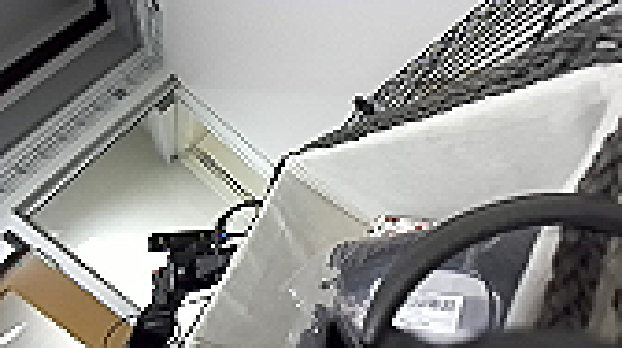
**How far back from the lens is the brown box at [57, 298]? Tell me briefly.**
About 1.3 m from the camera.

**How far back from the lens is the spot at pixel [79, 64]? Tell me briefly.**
About 1.4 m from the camera.

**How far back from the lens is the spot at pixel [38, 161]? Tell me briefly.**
About 1.3 m from the camera.

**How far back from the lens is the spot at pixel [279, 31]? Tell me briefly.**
About 0.9 m from the camera.

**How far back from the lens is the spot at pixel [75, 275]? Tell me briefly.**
About 1.3 m from the camera.

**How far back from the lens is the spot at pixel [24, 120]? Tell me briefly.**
About 1.3 m from the camera.

